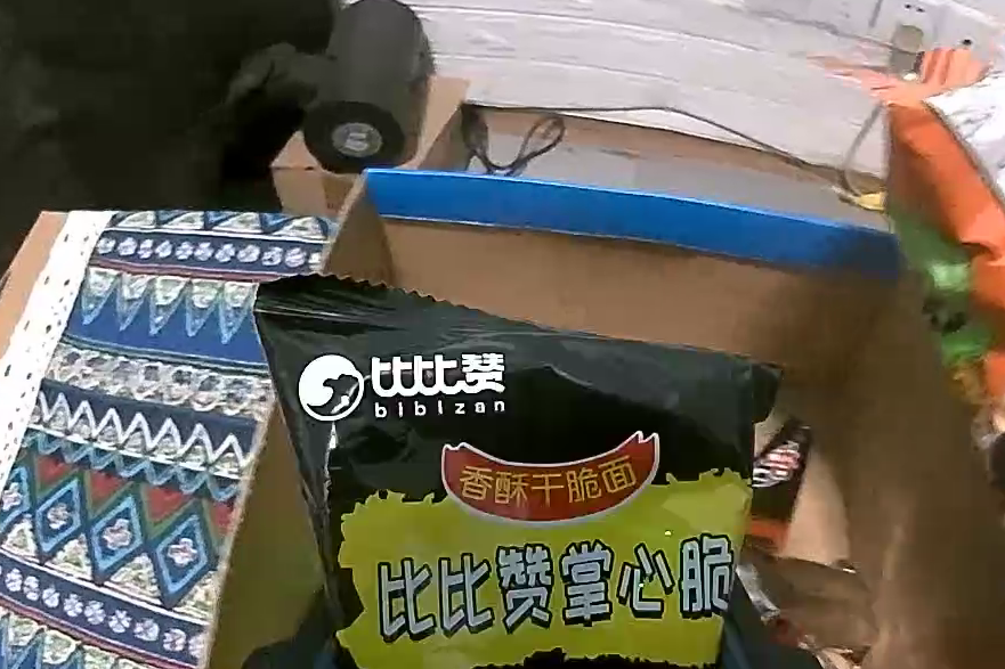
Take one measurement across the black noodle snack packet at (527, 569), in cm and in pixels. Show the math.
True size: about 6.1 cm
Endpoints: (330, 589), (738, 548)
Apparent size = sqrt((738 - 330)^2 + (589 - 548)^2) = 410 px
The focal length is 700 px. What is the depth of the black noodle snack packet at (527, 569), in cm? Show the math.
Distance = focal length * true size / apparent size = 700 * 6.1 / 410 = 10.4 cm
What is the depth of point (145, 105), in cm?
50.0
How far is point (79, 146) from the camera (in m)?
0.439
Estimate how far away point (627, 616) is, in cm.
9.8
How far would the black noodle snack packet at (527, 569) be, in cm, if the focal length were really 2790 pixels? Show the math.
Distance = focal length * true size / apparent size = 2790 * 6.1 / 410 = 41.5 cm
